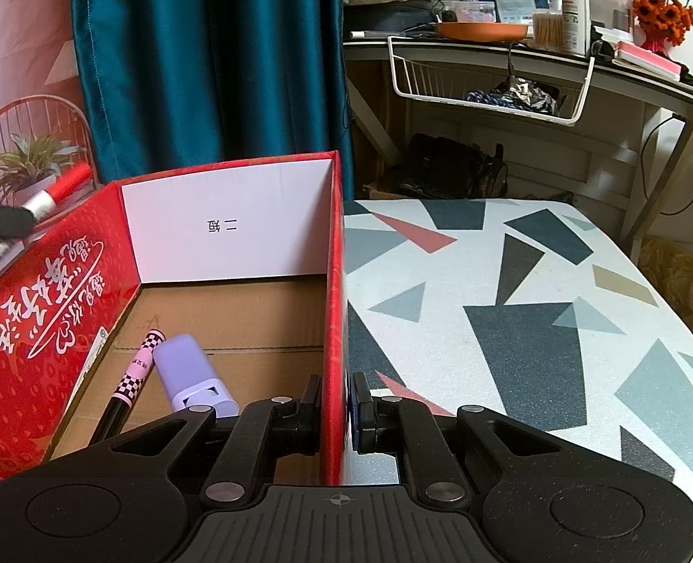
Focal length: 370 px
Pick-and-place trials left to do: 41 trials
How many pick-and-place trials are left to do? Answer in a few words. 41 trials
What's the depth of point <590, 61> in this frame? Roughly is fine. 379mm.
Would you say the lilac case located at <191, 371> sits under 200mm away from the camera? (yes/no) No.
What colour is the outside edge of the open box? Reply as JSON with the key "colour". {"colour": "red"}
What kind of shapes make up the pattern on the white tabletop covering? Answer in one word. Geometric
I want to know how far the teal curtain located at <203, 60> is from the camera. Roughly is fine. 455mm.
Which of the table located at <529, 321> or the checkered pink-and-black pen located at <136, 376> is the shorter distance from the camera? The checkered pink-and-black pen.
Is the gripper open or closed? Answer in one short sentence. The gripper is open.
